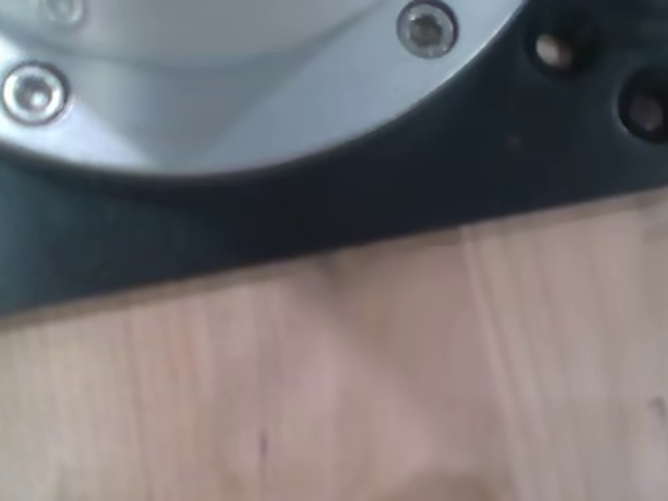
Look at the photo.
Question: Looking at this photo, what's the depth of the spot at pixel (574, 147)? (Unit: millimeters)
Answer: 186

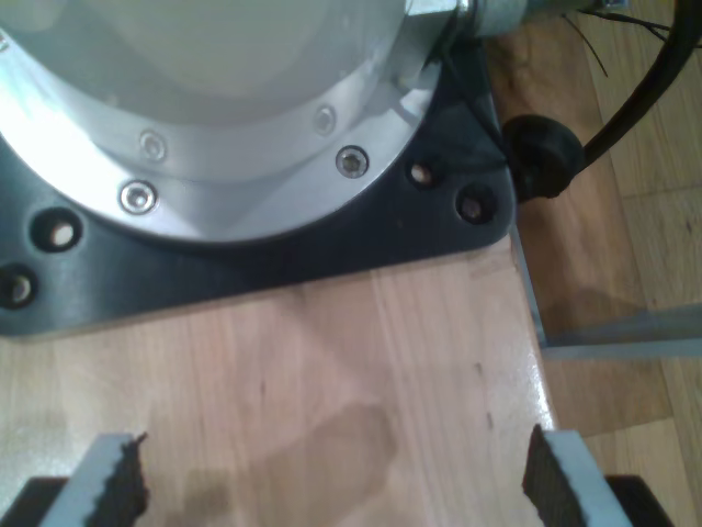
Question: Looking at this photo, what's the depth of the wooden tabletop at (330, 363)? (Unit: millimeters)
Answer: 183

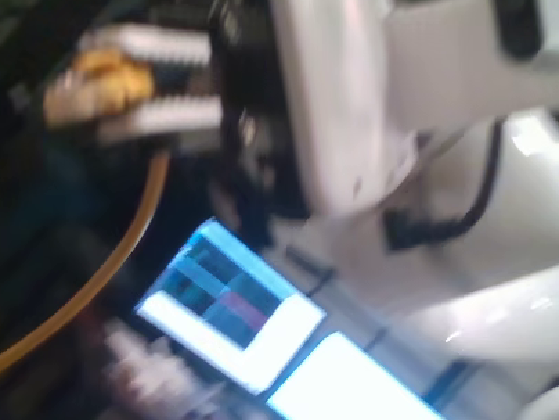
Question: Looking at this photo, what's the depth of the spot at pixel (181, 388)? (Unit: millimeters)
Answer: 2349

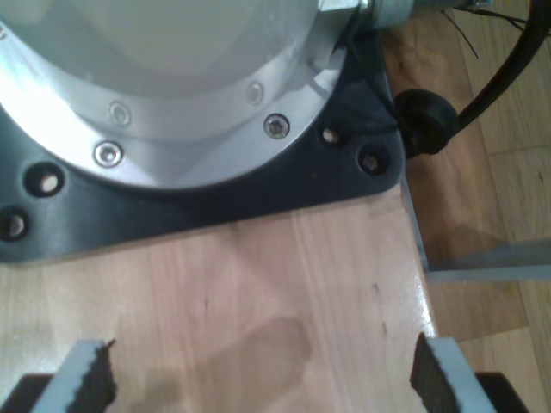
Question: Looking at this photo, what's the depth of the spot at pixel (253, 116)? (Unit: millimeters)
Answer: 132

